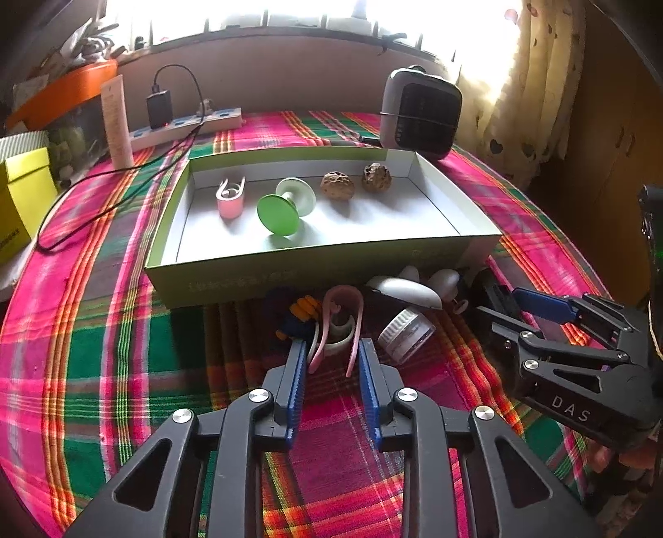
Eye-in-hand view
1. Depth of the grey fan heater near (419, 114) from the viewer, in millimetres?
About 275 millimetres from the camera.
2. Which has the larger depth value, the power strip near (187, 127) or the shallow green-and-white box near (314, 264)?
The power strip is more distant.
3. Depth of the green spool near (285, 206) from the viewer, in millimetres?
Estimated at 160 millimetres.
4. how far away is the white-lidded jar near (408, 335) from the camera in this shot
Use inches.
I'd estimate 4.6 inches.
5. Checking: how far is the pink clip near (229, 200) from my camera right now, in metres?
0.178 metres or so.
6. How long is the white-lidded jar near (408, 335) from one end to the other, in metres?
Approximately 0.027 metres.
